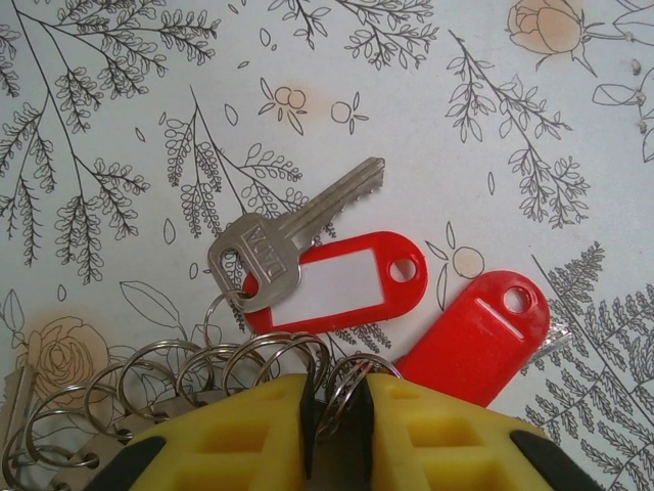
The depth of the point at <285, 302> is 10.5 centimeters.
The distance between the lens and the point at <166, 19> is 11.4 centimeters.
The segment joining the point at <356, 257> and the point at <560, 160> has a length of 5.8 centimeters.
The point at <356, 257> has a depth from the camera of 10.5 centimeters.
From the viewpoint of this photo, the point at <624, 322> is 9.8 centimeters away.
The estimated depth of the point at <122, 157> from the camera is 11.4 centimeters.
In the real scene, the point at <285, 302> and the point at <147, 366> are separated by 4.3 centimeters, point to point.
